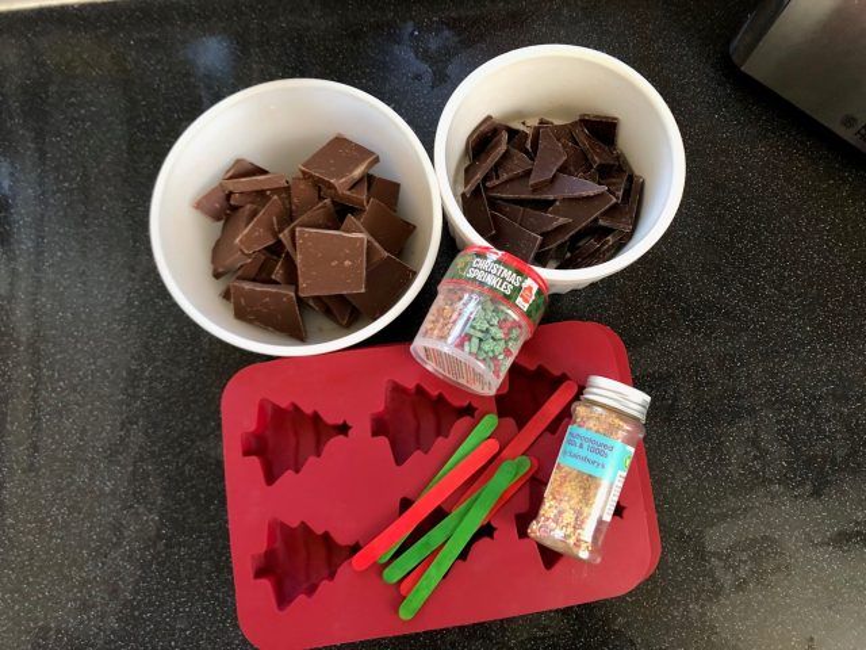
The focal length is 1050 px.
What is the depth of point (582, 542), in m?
0.57
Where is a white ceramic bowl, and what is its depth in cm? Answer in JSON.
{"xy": [280, 149], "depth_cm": 65.6}
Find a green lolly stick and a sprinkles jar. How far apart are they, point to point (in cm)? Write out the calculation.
Green lolly stick: pixel (459, 539), depth ≈ 60.1 cm
Sprinkles jar: pixel (590, 469), depth ≈ 57.5 cm
Difference in the image plane ≈ 8.4 cm
Depth difference = 60.1 − 57.5 = 2.6 cm
Total distance = √(difference in the image plane² + depth difference²) = √(8.4² + 2.6²) = 8.8 cm
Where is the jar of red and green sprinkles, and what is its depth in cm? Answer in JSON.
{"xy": [481, 318], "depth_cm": 57.7}
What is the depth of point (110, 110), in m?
0.71
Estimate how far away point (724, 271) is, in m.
0.69
